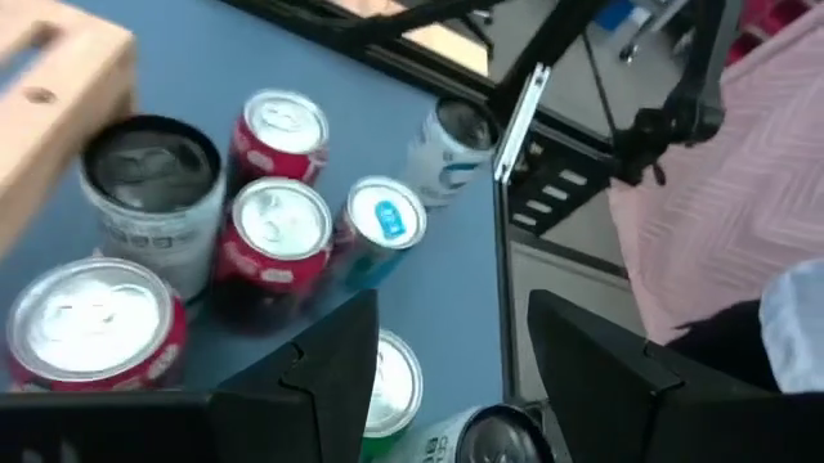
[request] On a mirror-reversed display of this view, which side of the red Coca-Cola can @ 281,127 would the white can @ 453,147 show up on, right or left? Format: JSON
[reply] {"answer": "left"}
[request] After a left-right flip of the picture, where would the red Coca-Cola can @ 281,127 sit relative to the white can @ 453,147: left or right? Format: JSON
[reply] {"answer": "right"}
